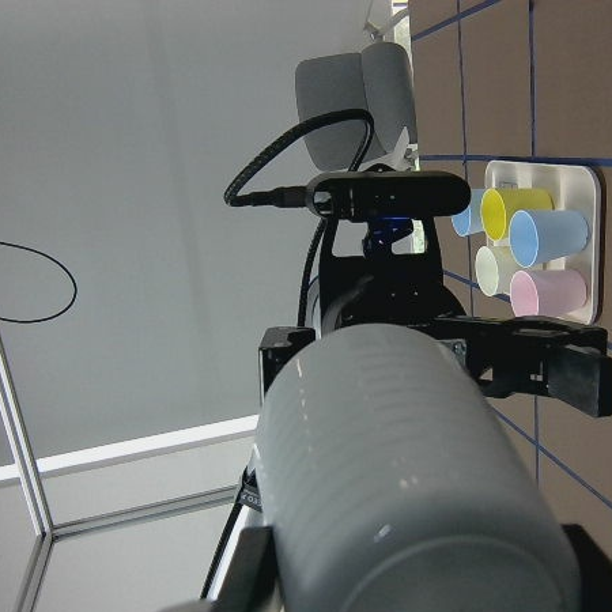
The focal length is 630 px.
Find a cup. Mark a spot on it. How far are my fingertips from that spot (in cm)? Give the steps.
Where the fingertips would meet: pixel (412, 554), depth: about 16.0 cm
Cup: pixel (543, 237), depth: about 82.1 cm
Ahead = object depth - fingertip depth = 82.1 - 16.0 = 66.1 cm
Right of the fingertips: about 21.8 cm
Down from the fingertips: about -17.4 cm
Total distance = sqrt(ahead^2 + right^2 + down^2) = sqrt(66.1^2 + 21.8^2 + (-17.4)^2) = 71.7 cm
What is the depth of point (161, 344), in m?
2.326
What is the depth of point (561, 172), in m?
0.878
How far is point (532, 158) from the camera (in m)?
0.947
